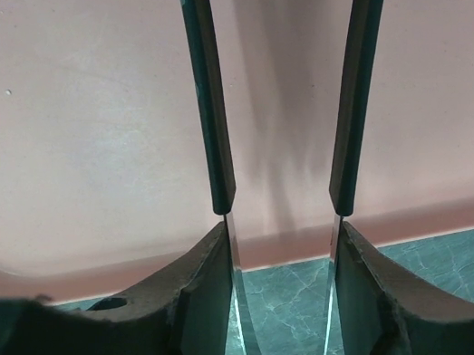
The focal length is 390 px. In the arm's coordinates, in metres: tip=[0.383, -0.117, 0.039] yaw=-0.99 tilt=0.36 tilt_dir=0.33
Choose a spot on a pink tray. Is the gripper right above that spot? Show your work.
Pink tray: pixel (60, 201)
Where the gripper would land: (279, 192)
Offset right in the picture ≈ -0.095 m
Offset up in the picture ≈ 0.000 m
Picture right, in the arm's axes = (cos(yaw), sin(yaw)) = (cos(-0.99), sin(-0.99)) = (0.549, -0.836)
Picture up, in the arm's axes = (-sin(yaw), cos(yaw)) = (0.836, 0.549)
Move = offset right × picture right + offset up × picture up = -0.095 × (0.549, -0.836) + 0.000 × (0.836, 0.549) = (-0.052, 0.079) m
Goal = tip + move = (0.383, -0.117) + (-0.052, 0.079) = (0.331, -0.038) m
Length of the move = √((-0.052)² + 0.079²) = 0.095 m
Lined up (within 0.02 m)? 0.095 ≥ 0.02, so no
